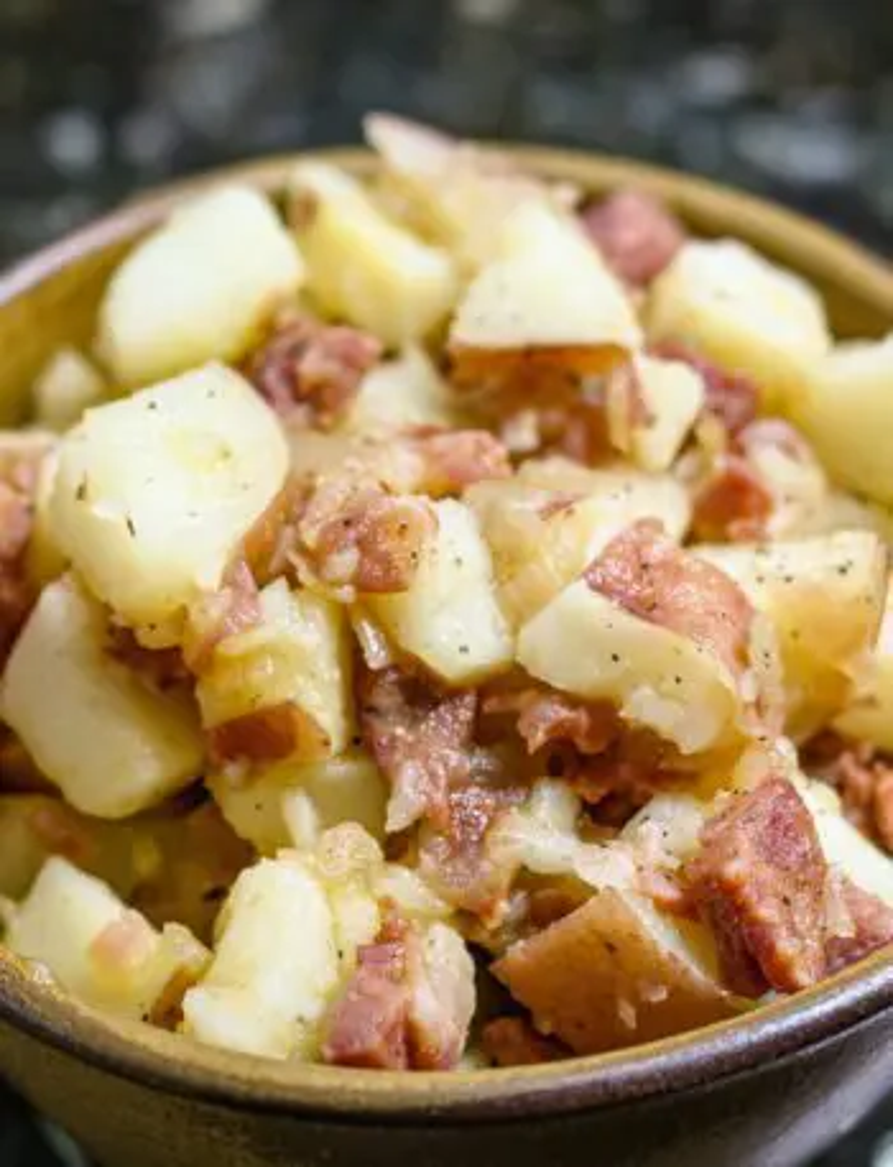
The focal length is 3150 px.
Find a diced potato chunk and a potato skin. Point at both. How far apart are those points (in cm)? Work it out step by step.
Diced potato chunk: at (167, 494), depth ≈ 40.1 cm
Potato skin: at (613, 976), depth ≈ 37.4 cm
Gap across the image ≈ 8.0 cm
Depth gap = 40.1 − 37.4 = 2.7 cm
Distance = √(gap across the image² + depth gap²) = √(8.0² + 2.7²) = 8.4 cm
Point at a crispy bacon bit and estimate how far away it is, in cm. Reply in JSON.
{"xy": [764, 889], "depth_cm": 36.9}
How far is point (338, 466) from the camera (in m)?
0.416
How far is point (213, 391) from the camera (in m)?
0.416
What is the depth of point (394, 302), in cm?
45.1
